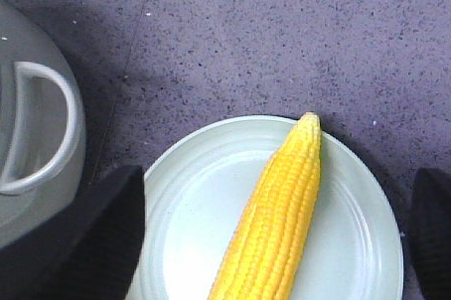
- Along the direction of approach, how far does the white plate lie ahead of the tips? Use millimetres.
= 214
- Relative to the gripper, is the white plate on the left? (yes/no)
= yes
